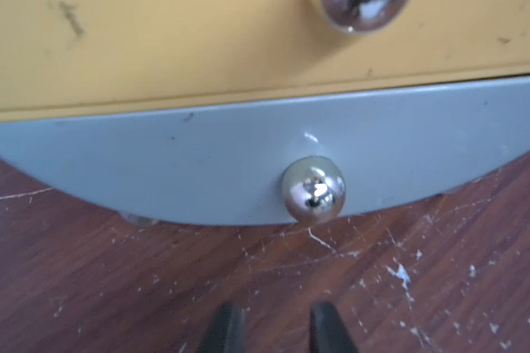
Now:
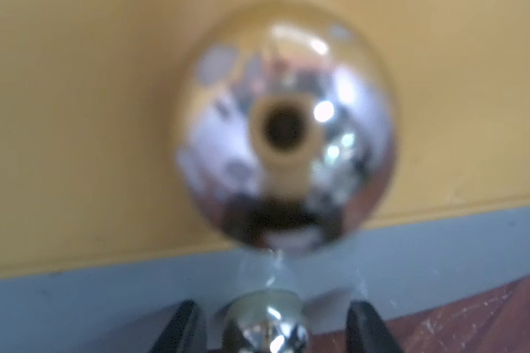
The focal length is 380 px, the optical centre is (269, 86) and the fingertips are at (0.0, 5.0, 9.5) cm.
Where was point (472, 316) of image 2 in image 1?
[462, 212]
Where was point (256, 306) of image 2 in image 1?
[307, 166]
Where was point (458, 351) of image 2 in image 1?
[450, 235]
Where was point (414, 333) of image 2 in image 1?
[417, 223]
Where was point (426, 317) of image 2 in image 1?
[426, 211]
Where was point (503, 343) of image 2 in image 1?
[486, 230]
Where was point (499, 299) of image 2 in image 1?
[484, 201]
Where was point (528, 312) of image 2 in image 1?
[506, 210]
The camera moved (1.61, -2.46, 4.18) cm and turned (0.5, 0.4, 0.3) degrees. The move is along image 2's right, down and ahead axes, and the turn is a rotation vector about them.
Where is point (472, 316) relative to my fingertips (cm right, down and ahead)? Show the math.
In image 1: (462, 212)
Lens distortion: small
Without the rotation = (462, 212) rotated by (-0.5, -0.4, -0.3) degrees = (460, 214)
Parallax in y = 214 − 316 = -102 px
Pixels from centre = 214 − 86 = 128 px
Depth = (focal length × move down − pixels from centre × move ahead) ÷ parallax = (380 × (-2.46) − 128 × 4.18) ÷ (-102) = (-934.8 − 535.04) ÷ (-102) = -1469.84 ÷ (-102) = 14.4 cm
Right of the camera ≈ 7.7 cm
Down from the camera ≈ 8.2 cm
From the fingertips = (right, down, depth) − fingertips = (7.7, 8.2, 14.4) − (0.0, 5.0, 9.5) = (7.7, 3.2, 4.9) cm
If I closed now, would that point be between the fingertips? no
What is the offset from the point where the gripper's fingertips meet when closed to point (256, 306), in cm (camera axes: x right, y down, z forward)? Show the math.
In image 1: (307, 166)
Lens distortion: small
Without the rotation = (307, 166) rotated by (-0.5, -0.4, -0.3) degrees = (305, 169)
Parallax in y = 169 − 306 = -137 px
Pixels from centre = 169 − 86 = 83 px
Depth = (focal length × move down − pixels from centre × move ahead) ÷ parallax = (380 × (-2.46) − 83 × 4.18) ÷ (-137) = (-934.8 − 346.94) ÷ (-137) = -1281.74 ÷ (-137) = 9.4 cm
Right of the camera ≈ -0.3 cm
Down from the camera ≈ 5.1 cm
From the fingertips = (right, down, depth) − fingertips = (-0.3, 5.1, 9.4) − (0.0, 5.0, 9.5) = (-0.3, 0.1, -0.1) cm
If I closed now, would that point be between the fingertips? yes
